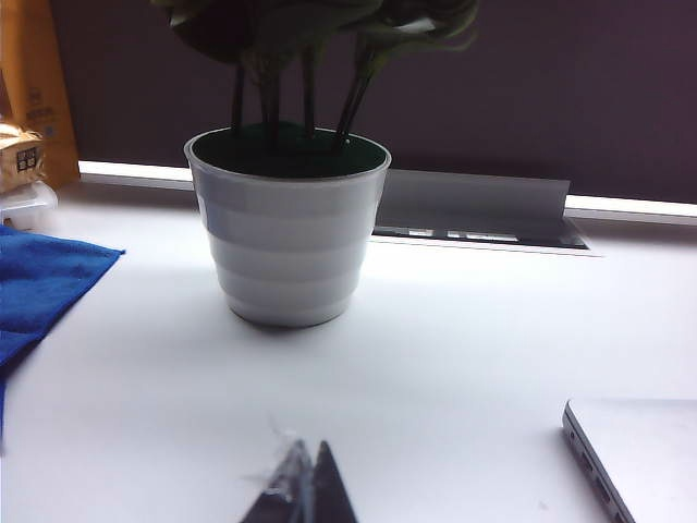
Question: Distance the end effector must still advance to come level with the white pot at (x=289, y=239)?
A: 36.6 cm B: 11.5 cm C: 24.9 cm D: 16.9 cm
Answer: C

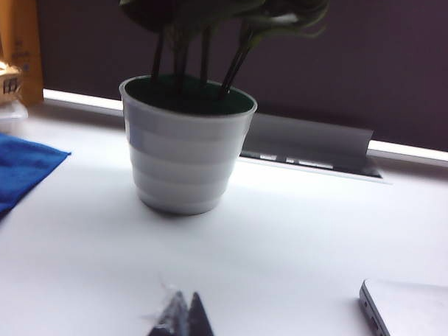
Question: Distance the end effector must still advance to come level with the blue cloth at (x=13, y=163)?
A: 8.3 cm B: 32.1 cm C: 16.4 cm
Answer: B

